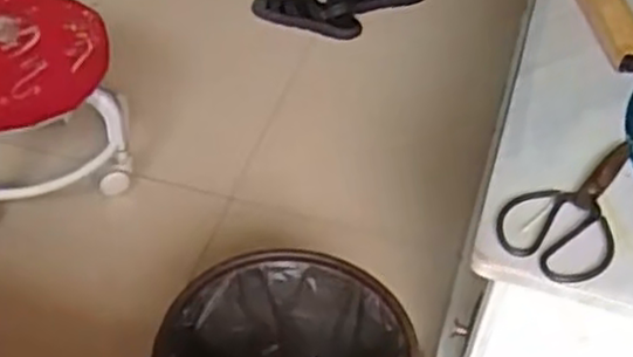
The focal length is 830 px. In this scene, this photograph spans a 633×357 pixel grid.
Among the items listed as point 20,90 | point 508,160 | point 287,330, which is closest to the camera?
point 508,160

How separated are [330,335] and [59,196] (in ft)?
1.763

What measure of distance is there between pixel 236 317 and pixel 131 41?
0.906 meters

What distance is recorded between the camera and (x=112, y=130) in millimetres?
1215

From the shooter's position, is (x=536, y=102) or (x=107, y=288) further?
(x=107, y=288)

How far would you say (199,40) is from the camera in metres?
1.654

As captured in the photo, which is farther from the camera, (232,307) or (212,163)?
(212,163)

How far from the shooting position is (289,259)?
0.851 metres

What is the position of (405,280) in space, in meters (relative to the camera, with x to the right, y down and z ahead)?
(0.125, 0.143, 1.173)

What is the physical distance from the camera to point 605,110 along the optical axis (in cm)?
85.7

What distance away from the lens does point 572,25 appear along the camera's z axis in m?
0.949

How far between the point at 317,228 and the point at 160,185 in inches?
9.83

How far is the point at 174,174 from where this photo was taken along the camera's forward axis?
1407 mm

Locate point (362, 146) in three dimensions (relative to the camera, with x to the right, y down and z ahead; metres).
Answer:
(0.086, -0.059, 1.572)

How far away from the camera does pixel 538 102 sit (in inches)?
34.17

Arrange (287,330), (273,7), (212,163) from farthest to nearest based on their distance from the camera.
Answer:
(273,7) → (212,163) → (287,330)

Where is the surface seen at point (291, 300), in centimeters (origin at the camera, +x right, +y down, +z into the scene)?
(-2.6, 12.9, 88.2)

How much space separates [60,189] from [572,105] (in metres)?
0.752

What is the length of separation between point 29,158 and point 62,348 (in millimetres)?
317

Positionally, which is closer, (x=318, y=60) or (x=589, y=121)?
(x=589, y=121)

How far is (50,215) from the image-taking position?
4.063ft

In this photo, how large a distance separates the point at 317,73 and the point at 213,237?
1.707ft

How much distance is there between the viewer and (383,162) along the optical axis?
1521 mm
